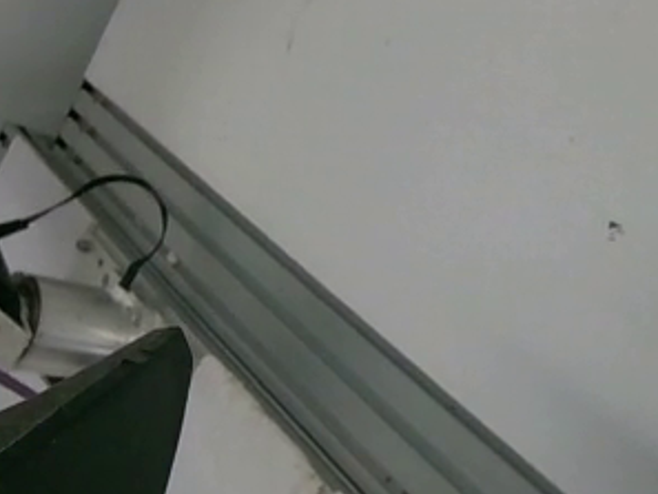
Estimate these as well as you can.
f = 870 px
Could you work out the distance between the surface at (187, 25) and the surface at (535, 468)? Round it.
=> Around 47cm, point to point.
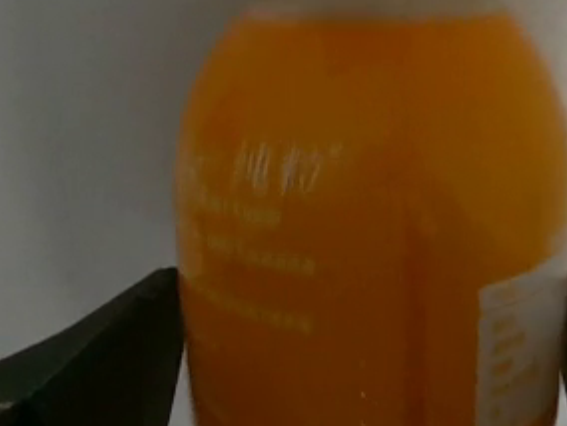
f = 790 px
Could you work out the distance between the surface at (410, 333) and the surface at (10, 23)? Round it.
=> Around 11cm, point to point.
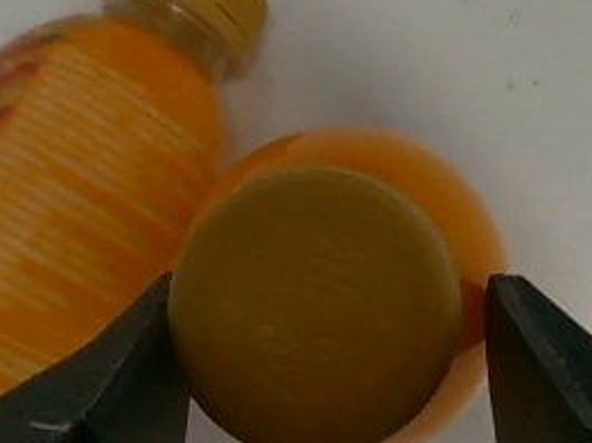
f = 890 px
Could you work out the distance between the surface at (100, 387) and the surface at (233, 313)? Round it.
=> Around 3cm, point to point.
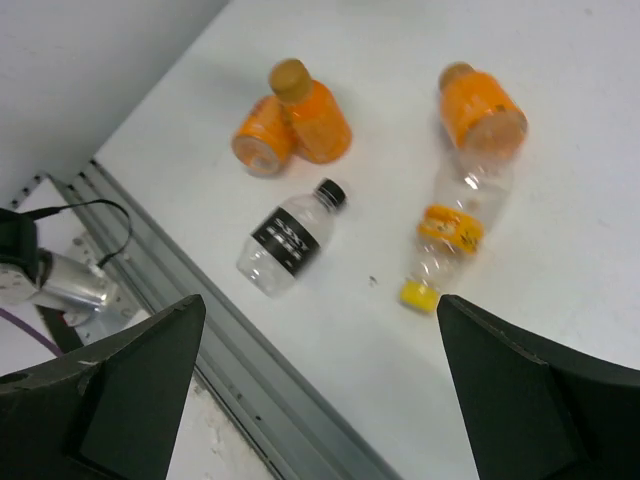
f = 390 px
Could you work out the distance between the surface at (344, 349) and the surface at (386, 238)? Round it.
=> Around 12cm, point to point.
